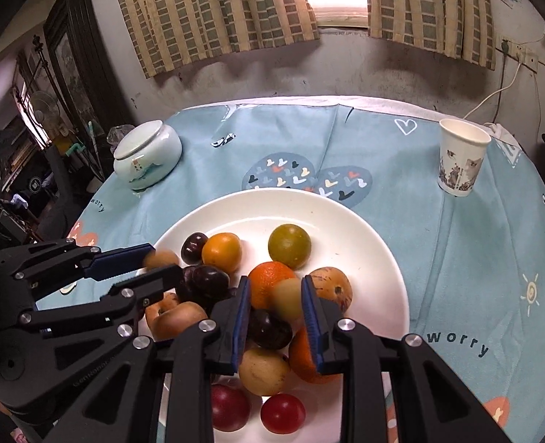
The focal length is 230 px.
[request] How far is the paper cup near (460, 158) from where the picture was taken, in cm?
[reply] 17.9 centimeters
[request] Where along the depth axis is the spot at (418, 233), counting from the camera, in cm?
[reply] 19.8 centimeters
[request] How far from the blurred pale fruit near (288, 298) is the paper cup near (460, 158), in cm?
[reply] 23.5 centimeters
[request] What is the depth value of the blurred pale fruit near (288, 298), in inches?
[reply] 5.4 inches
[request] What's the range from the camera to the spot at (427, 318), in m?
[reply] 0.147 meters
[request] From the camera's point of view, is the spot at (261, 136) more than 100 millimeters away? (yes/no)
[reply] Yes
